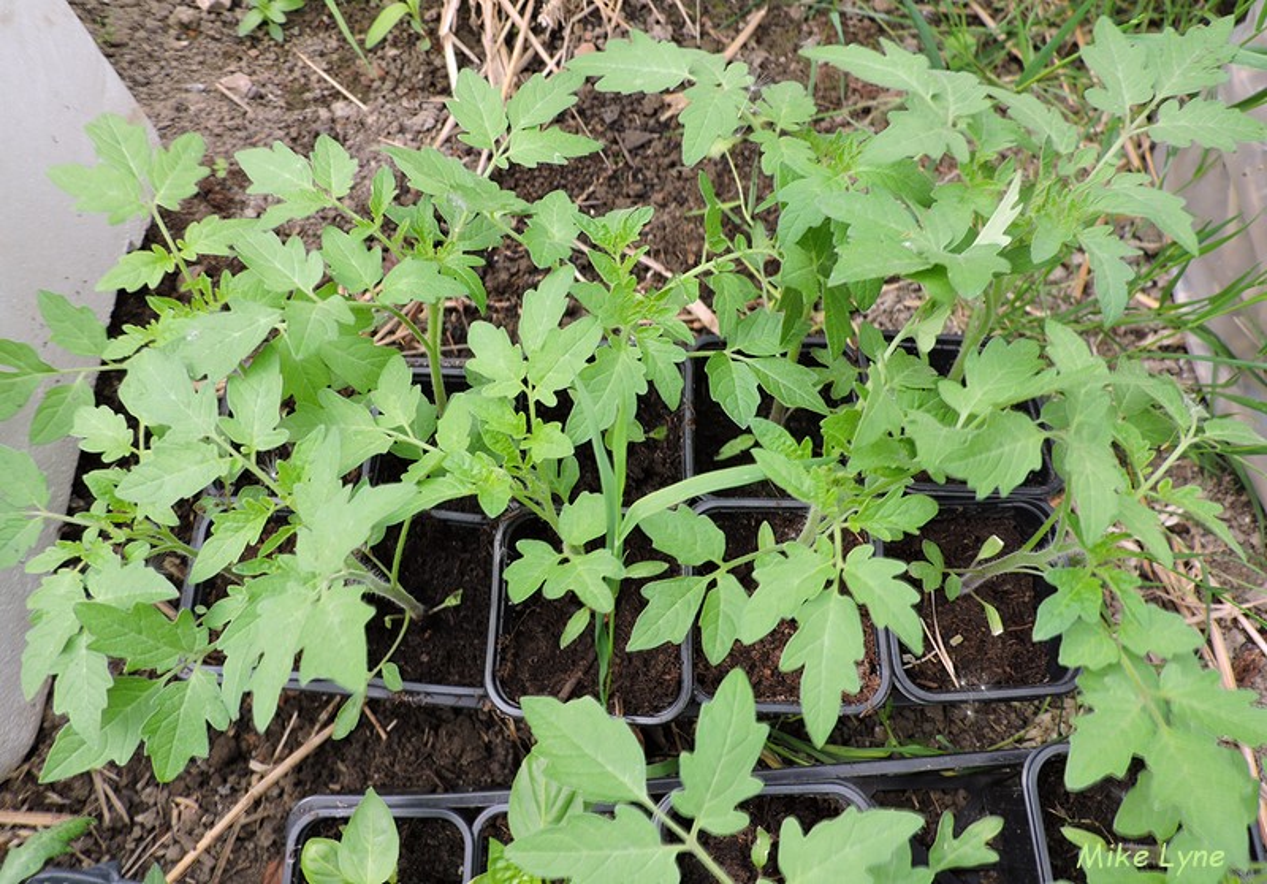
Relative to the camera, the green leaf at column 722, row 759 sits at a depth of 34 cm.
